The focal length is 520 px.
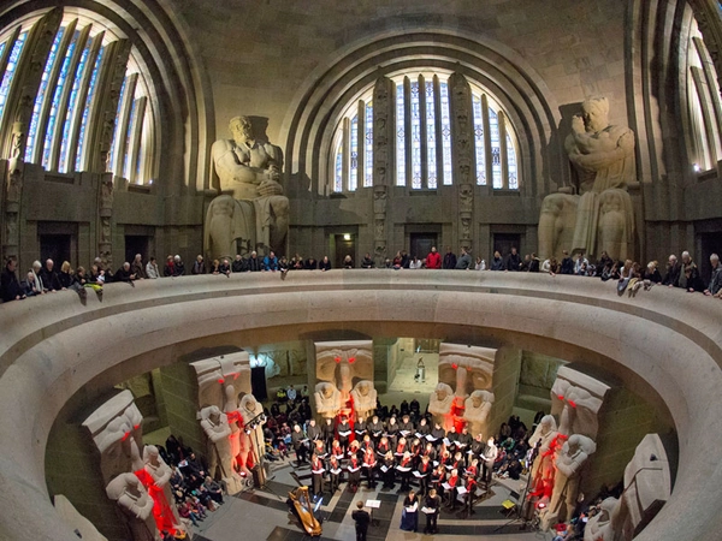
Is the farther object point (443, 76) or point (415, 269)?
point (443, 76)

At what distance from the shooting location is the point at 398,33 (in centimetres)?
1767

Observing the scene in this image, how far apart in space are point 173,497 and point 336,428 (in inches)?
166

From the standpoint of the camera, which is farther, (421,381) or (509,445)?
(421,381)

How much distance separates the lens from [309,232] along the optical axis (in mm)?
18078

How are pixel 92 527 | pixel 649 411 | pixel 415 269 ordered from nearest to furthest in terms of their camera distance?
pixel 92 527
pixel 649 411
pixel 415 269

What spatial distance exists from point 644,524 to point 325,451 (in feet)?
23.1

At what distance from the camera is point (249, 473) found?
433 inches

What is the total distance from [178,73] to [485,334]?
12.3 meters

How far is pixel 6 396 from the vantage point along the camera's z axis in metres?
5.81

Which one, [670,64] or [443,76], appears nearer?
[670,64]

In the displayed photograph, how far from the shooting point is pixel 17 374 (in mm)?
6418

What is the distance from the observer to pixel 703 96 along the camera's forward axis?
46.5 feet

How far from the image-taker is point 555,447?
9.49 m

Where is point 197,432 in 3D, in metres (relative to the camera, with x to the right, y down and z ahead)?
(-3.47, 3.44, 11.02)

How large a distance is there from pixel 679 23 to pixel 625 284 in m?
8.57

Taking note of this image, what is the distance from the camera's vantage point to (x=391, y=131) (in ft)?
59.1

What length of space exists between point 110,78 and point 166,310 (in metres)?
7.91

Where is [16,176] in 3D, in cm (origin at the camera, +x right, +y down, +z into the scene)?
(-818, -224, 1227)

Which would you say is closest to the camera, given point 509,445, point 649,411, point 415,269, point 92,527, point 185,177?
point 92,527

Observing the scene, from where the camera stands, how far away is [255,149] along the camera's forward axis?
53.6 feet

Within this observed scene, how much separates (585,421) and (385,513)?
13.6 feet

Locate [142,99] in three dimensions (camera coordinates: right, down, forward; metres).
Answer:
(-6.94, -5.45, 16.44)
